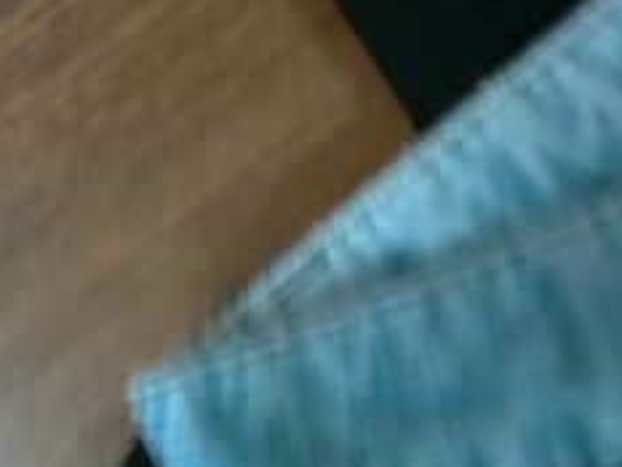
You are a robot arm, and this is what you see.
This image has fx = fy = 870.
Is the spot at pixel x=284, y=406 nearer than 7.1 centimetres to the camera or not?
no
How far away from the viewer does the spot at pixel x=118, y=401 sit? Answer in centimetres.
approximately 16 centimetres
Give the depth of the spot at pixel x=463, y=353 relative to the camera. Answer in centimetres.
approximately 15 centimetres
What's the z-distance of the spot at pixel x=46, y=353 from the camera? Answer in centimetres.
approximately 17 centimetres
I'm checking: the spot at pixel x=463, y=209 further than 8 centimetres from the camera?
yes
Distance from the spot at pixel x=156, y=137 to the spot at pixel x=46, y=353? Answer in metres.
approximately 0.05 metres
